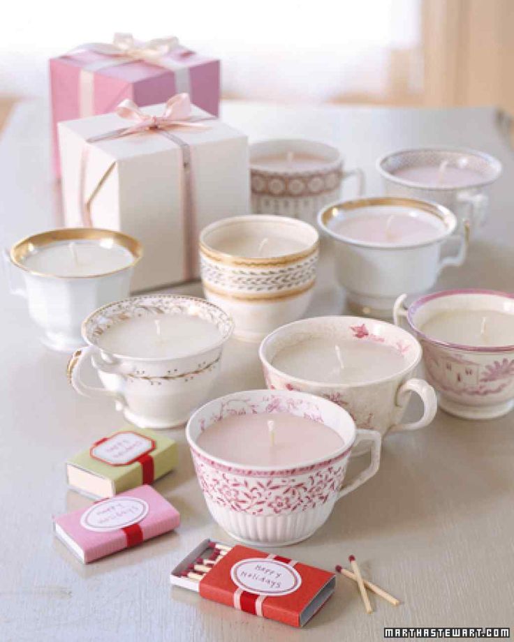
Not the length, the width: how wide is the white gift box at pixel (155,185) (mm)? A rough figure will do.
131mm
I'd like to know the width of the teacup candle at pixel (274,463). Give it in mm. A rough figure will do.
100mm
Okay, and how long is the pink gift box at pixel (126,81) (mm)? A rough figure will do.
130mm
